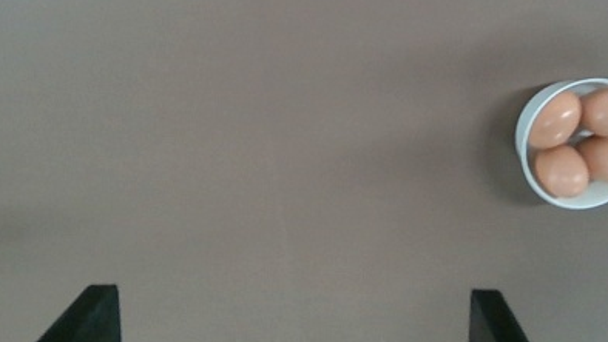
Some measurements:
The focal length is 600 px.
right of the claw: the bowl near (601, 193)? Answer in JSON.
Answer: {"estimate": true}
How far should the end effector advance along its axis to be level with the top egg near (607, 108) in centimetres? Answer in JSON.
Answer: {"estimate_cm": 34.7}
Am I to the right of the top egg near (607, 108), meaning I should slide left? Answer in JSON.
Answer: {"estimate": false}
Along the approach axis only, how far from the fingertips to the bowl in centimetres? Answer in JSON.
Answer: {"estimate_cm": 35.7}
